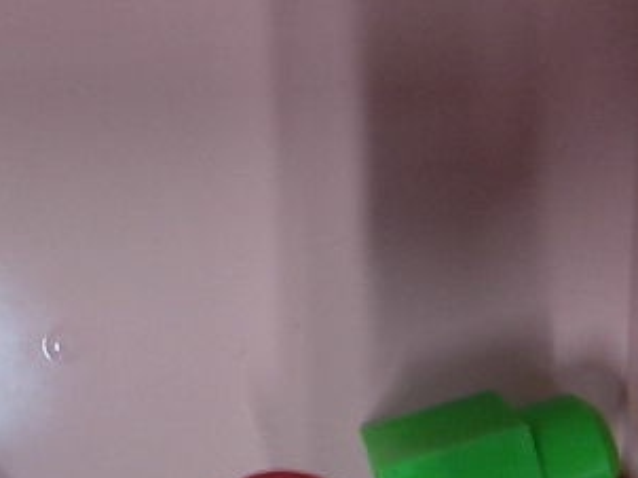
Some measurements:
<question>How far apart are the point at column 305, row 121 and the point at column 271, row 45 in real space, point to point, in cm?</question>
<answer>2.2</answer>
<question>How far apart are the point at column 415, row 443 and the point at column 222, row 305 in real space, point to point, in cm?</question>
<answer>6.2</answer>
<question>How far apart are the point at column 624, row 170 and the point at column 501, row 64 in real space, point to point, in cm?</question>
<answer>4.3</answer>
<question>How far into the scene is the point at column 415, row 443, counting from the camera, in cm?</question>
<answer>25.3</answer>
<question>How much distance separates the camera from the point at column 624, row 170, in cm?</question>
<answer>26.8</answer>
